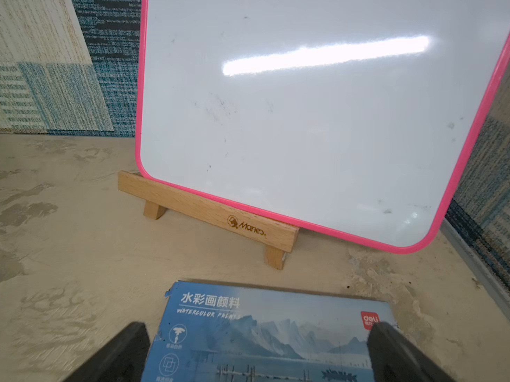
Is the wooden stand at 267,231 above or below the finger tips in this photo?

Above.

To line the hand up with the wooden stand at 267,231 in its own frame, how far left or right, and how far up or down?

Right: 0.007 metres / down: 0.020 metres.

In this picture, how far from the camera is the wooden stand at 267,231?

0.199 metres.

